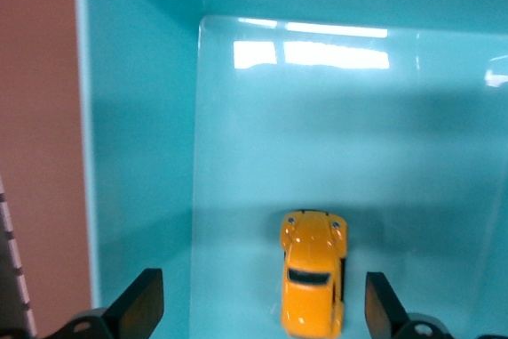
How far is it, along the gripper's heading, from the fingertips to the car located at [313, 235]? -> 8 centimeters
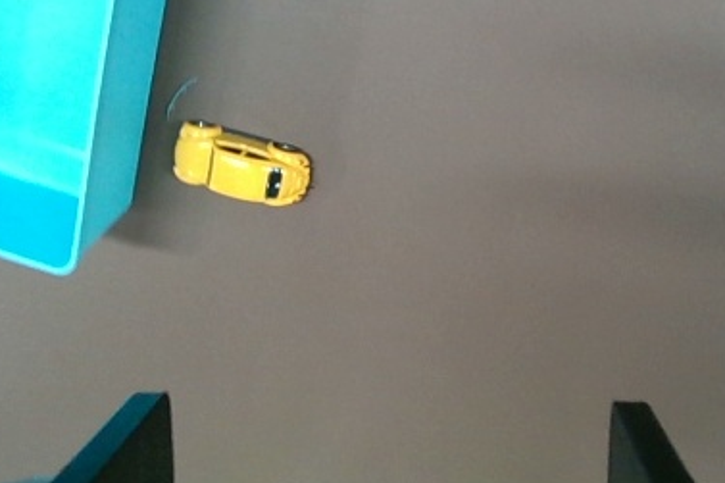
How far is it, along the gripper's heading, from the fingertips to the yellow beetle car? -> 40 centimeters
